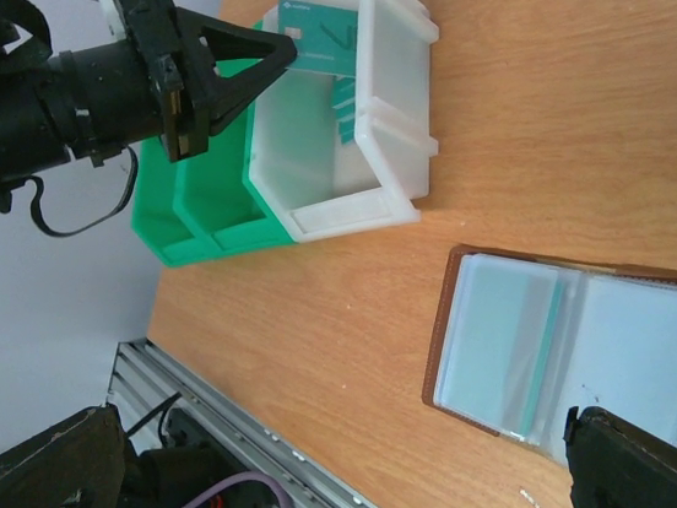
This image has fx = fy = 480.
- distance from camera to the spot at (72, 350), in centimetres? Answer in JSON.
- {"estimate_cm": 66.5}
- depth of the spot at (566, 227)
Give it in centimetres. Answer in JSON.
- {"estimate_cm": 26.4}
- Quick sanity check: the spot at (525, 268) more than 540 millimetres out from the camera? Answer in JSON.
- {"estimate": false}
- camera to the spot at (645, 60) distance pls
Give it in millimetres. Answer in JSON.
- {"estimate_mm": 249}
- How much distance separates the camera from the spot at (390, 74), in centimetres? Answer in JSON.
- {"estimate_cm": 30.9}
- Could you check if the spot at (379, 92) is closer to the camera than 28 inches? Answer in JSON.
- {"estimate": true}
